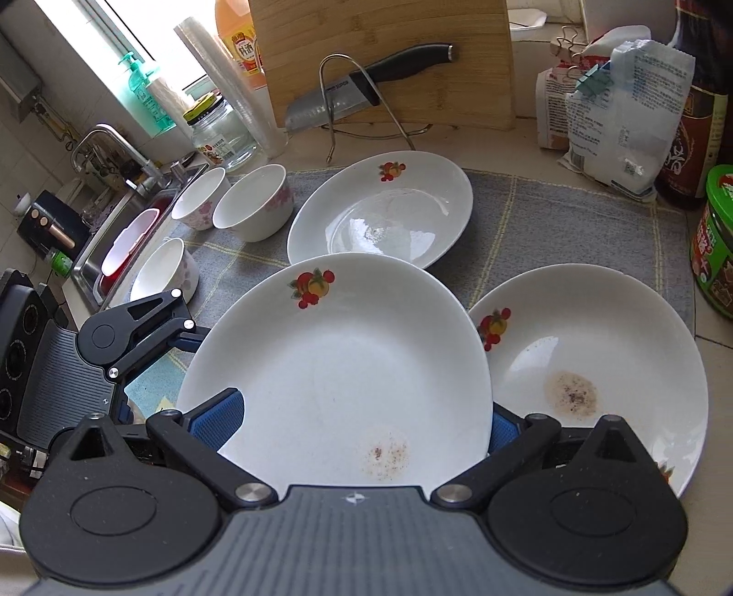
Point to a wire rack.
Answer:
[367, 83]

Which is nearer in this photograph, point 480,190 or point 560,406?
point 560,406

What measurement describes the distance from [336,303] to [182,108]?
0.636 m

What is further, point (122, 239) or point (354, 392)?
point (122, 239)

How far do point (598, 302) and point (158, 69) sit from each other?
1.069m

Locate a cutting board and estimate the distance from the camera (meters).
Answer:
(380,46), 0.275 meters

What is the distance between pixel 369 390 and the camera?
0.161 meters

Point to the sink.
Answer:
[124, 229]

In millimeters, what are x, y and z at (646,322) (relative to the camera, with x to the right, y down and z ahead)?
(194, 6, 165)

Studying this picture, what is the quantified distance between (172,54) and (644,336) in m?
1.113

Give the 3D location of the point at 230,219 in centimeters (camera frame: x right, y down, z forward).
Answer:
(-15.8, -11.9, 40.2)

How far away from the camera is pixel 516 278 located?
0.674ft

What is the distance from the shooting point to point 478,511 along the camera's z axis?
5.4cm

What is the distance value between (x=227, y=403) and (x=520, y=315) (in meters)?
0.187

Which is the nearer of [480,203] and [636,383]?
[636,383]

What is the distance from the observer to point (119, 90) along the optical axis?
648 mm

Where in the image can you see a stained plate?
(591, 367)

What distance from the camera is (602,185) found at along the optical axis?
245mm

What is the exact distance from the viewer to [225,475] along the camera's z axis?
0.061 meters

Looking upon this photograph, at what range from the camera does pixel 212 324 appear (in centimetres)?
36.6

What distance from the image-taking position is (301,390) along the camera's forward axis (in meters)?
0.176
